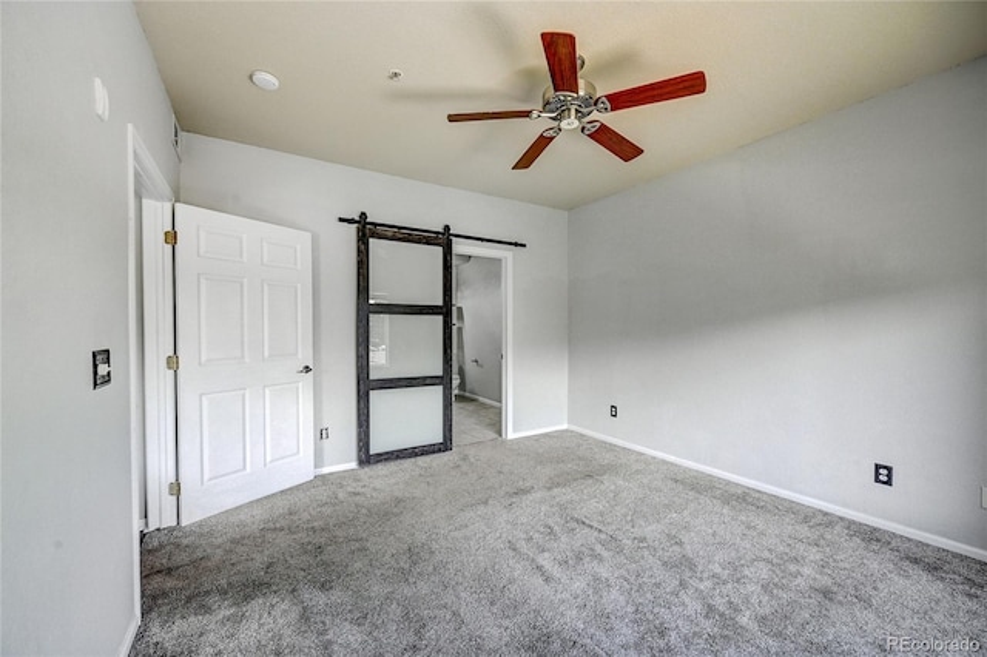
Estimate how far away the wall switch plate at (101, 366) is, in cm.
136.7
